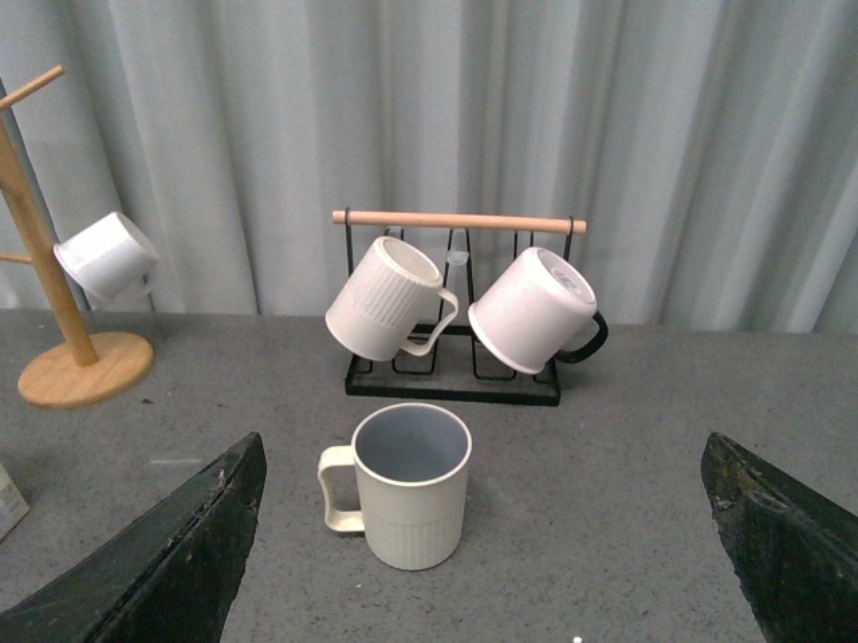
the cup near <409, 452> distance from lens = 42.9 cm
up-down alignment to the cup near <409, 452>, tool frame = down by 23.1 cm
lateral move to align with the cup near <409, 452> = left by 2.5 cm
